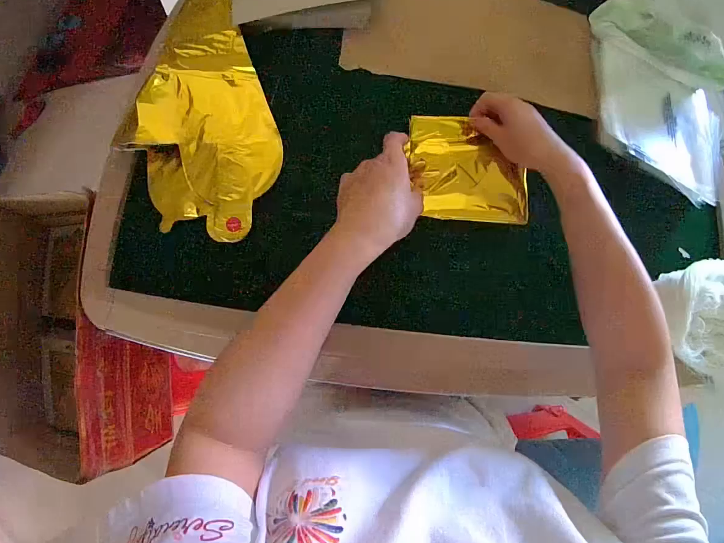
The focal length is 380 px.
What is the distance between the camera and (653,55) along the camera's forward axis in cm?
39.2

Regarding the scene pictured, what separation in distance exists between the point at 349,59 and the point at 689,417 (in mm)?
1119

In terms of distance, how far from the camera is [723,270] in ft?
1.173

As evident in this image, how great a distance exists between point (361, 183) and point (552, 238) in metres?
0.221

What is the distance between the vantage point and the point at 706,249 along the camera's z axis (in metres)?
0.395

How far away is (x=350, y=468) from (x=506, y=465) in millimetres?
120

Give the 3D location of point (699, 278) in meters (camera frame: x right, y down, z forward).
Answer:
(0.423, 0.006, 0.333)

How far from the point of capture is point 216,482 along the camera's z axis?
0.220 m

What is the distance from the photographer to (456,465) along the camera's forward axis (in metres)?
0.254

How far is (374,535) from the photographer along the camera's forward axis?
0.647 ft

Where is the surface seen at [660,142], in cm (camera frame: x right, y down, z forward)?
(41.8, -18.9, 38.5)

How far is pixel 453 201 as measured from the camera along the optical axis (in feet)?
1.220

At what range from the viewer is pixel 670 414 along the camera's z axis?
21.6 cm

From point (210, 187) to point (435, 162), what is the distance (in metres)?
0.237

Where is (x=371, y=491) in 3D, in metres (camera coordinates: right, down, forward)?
(0.004, 0.153, 0.230)

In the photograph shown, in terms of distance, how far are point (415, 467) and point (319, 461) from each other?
74mm

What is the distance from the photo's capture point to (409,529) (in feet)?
0.670

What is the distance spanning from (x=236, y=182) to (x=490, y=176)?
264 millimetres
